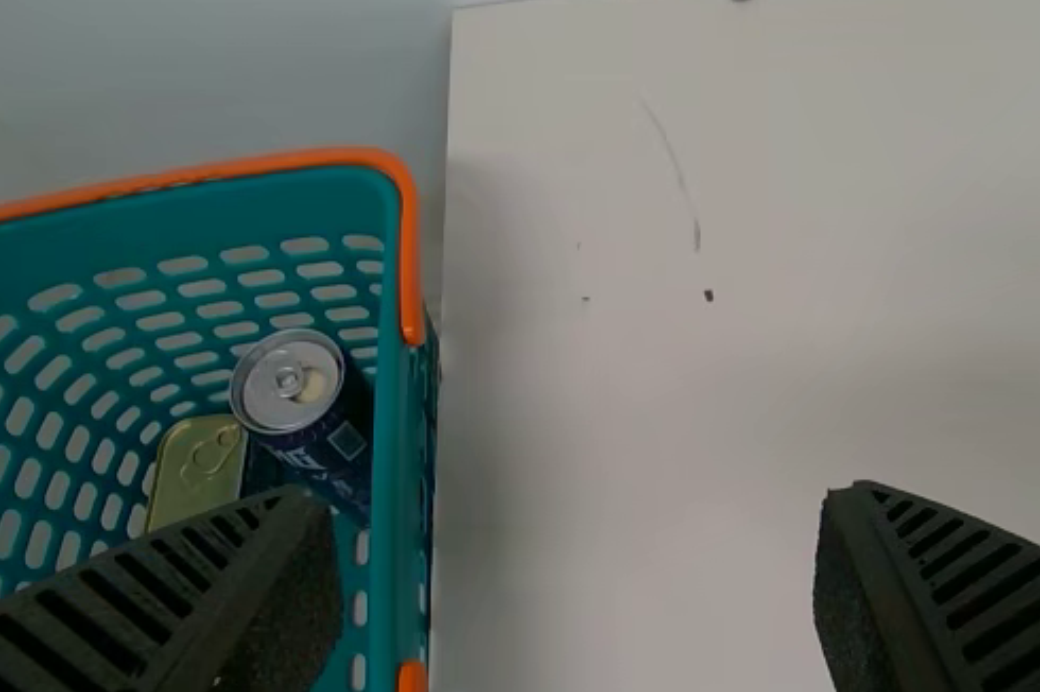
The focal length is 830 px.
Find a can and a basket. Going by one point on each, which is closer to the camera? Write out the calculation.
Can: at (300, 398), depth ≈ 37.2 cm
Basket: at (115, 298), depth ≈ 44.7 cm
Depths: 37.2 < 44.7
Closer to the camera: can
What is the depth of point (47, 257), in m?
0.416
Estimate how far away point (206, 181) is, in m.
0.397
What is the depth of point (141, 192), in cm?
39.9
